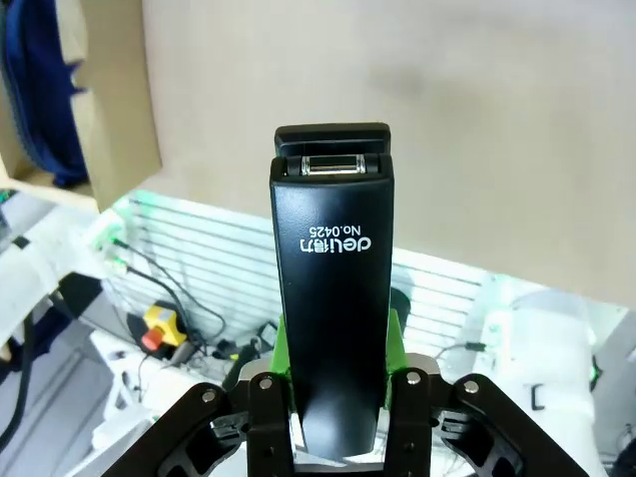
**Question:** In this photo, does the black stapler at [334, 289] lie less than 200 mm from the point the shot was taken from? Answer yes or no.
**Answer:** Yes

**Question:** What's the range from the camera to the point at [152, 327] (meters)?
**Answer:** 0.723 m

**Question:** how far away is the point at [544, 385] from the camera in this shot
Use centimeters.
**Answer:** 33.0 cm

